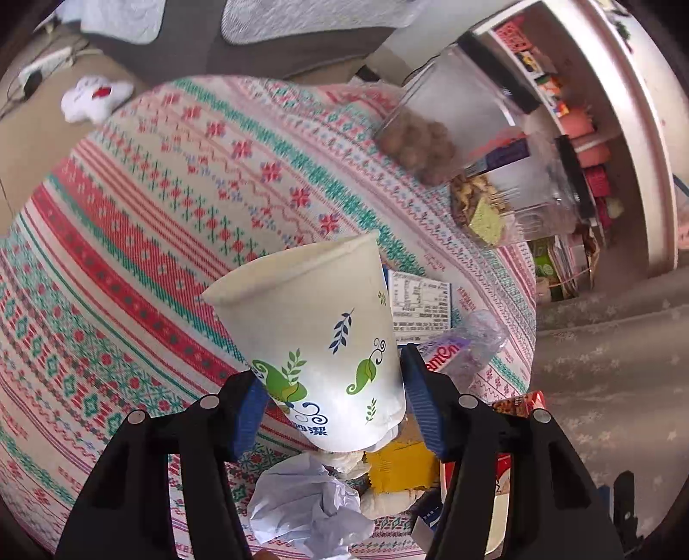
Prompt: Would the yellow wrapper at pixel x=400, y=470 be more than 8 cm from the camera in this shot? (Y/N)
Response: Y

Prompt: Give a pixel on the crumpled white paper ball, and its distance along the optical axis in centimeters.
Response: x=301, y=508, 11 cm

Prompt: Estimate the distance between the camera and the spot at x=243, y=256. Answer in centimeters. Reply in plain English.
Response: 16 cm or so.

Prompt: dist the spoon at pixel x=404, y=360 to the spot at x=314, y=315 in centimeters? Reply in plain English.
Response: I don't see a spoon.

Prompt: What's the range from the camera to the spot at x=494, y=374 in centimeters? Reply in plain English.
Response: Maybe 29 cm.

